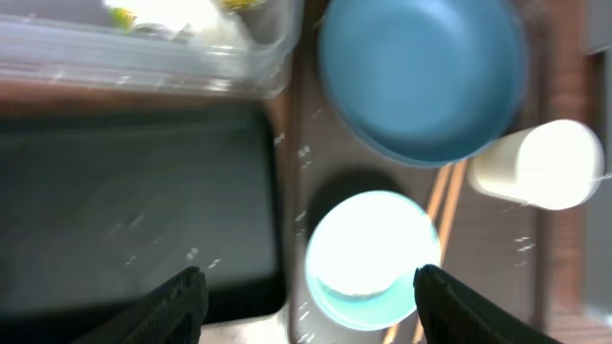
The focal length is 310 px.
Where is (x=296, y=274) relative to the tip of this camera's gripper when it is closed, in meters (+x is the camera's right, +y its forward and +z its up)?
(-0.010, 0.211, -0.067)

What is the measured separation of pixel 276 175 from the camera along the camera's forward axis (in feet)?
0.990

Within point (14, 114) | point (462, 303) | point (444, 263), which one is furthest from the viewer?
point (444, 263)

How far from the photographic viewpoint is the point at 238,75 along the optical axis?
0.289m

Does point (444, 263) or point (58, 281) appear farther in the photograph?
point (444, 263)

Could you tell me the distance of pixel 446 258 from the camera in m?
0.337

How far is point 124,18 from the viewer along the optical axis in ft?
0.851

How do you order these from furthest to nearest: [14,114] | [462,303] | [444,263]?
1. [444,263]
2. [14,114]
3. [462,303]

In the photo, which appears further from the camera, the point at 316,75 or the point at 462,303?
the point at 316,75

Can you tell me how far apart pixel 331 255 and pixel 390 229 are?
0.065 meters

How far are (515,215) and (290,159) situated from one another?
26.8cm

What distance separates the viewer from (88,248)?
27.6cm

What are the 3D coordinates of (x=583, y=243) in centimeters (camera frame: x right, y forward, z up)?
(32.6, 36.3, -8.3)

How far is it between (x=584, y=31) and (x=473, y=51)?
0.574 feet

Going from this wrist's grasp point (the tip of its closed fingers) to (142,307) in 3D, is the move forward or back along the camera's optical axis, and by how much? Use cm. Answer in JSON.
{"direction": "back", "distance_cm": 2.7}

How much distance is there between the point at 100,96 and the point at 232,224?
0.167 m

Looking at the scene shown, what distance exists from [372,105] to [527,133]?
0.459ft

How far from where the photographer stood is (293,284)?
1.004 feet

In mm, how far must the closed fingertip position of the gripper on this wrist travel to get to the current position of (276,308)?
198

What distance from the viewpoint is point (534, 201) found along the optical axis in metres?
0.269

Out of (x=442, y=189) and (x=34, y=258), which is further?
(x=442, y=189)

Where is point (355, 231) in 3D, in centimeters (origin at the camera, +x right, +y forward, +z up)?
(4.7, 30.7, -5.8)

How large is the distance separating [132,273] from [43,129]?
0.149 metres

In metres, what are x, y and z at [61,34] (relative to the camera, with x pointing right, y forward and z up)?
(-0.165, 0.206, 0.093)

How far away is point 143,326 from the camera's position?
0.063 m

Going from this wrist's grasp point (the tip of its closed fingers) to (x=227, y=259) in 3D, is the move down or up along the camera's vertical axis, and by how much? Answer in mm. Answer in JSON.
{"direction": "down", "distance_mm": 49}

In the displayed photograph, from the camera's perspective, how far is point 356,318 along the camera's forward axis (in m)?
0.288
